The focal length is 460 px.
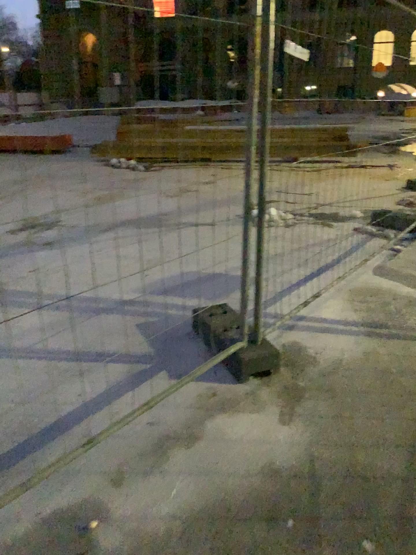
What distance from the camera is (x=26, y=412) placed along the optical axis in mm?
2154

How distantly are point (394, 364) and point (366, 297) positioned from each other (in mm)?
927

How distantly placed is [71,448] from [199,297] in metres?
1.55

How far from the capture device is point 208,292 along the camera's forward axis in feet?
10.9

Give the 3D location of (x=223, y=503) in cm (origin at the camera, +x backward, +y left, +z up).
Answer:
(-166, -6, -84)

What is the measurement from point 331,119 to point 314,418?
1720mm

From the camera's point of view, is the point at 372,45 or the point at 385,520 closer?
the point at 385,520

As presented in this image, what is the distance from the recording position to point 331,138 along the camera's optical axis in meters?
2.86

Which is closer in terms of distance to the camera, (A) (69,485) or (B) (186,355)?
(A) (69,485)

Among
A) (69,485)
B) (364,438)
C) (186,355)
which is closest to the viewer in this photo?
(69,485)

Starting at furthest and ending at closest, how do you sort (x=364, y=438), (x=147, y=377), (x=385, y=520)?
(x=147, y=377) > (x=364, y=438) > (x=385, y=520)

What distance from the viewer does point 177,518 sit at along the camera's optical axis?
160 centimetres

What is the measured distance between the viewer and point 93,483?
173 centimetres

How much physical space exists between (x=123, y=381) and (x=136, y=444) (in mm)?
446

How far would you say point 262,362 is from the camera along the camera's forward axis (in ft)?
7.95

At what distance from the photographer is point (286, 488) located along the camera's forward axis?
174 cm

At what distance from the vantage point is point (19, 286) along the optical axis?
3.54m

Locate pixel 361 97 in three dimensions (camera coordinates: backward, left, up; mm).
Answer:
(-3057, -1027, 1153)

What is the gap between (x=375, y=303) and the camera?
331cm

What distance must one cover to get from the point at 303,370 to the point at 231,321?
500mm

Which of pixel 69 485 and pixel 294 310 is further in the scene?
pixel 294 310

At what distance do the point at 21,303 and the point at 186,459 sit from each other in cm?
200

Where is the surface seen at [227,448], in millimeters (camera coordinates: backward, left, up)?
(-1925, -85, -741)
